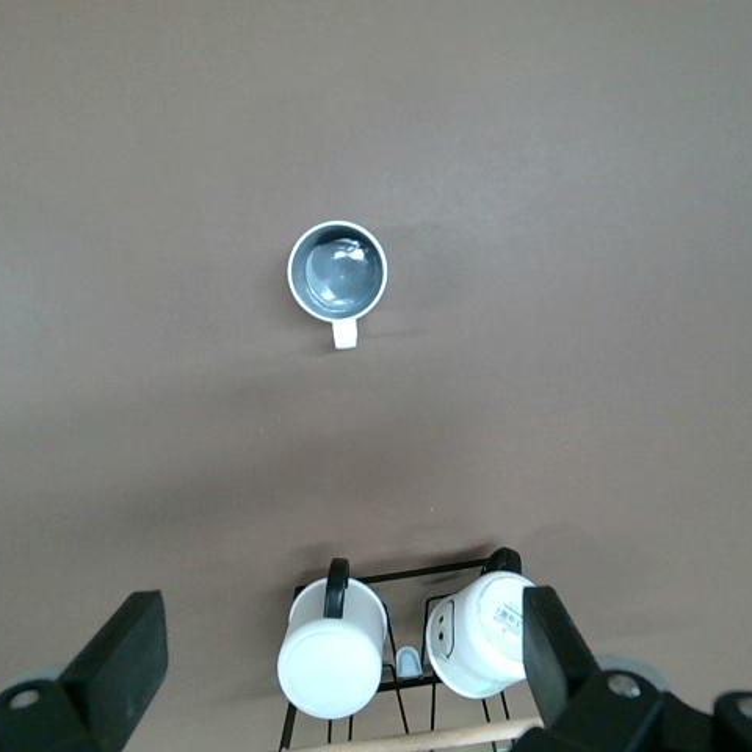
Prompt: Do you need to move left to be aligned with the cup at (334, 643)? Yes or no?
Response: yes

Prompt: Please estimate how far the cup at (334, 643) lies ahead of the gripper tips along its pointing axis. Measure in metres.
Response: The cup at (334, 643): 0.310 metres.

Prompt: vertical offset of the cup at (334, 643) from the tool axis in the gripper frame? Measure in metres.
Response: You'd move 0.194 metres down.

